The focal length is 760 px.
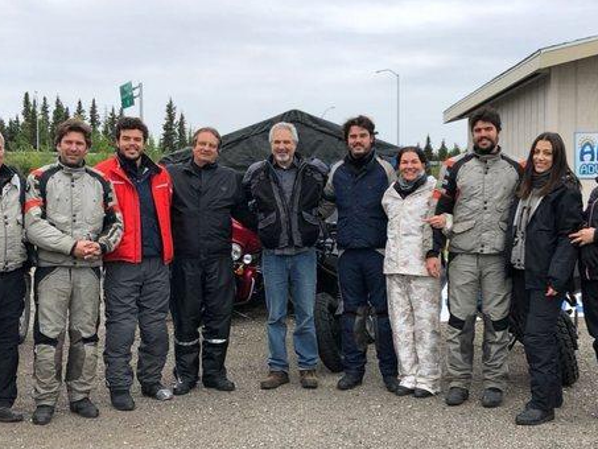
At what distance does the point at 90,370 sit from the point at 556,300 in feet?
10.2

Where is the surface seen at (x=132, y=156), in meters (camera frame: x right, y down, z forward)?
(-1.16, -0.47, 5.28)

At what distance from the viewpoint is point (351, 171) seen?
5.72 m

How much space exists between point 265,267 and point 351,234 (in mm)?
720

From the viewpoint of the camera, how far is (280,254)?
18.7 feet

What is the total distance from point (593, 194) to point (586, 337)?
2985 millimetres

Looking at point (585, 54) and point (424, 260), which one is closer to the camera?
point (424, 260)

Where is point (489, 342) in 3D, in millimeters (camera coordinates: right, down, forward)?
(1328, 826, 5289)

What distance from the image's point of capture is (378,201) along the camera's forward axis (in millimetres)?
5598

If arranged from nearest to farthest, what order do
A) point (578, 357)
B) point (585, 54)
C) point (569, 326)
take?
point (569, 326), point (578, 357), point (585, 54)

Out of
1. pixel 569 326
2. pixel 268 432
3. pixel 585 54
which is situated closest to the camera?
pixel 268 432

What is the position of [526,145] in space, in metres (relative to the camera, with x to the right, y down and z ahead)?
(2.90, -1.00, 9.66)

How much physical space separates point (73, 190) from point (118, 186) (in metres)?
0.35

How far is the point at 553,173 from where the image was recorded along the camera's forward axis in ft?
15.8

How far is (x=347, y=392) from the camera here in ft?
18.5

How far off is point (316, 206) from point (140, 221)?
1.33 metres

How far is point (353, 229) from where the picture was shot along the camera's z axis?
18.4 ft

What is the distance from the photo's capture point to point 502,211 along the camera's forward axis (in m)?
5.15

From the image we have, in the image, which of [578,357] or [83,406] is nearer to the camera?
[83,406]

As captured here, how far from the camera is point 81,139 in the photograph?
505cm

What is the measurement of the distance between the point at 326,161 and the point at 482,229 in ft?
15.8

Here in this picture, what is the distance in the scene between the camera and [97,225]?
5014 mm

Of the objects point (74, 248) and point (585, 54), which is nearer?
point (74, 248)
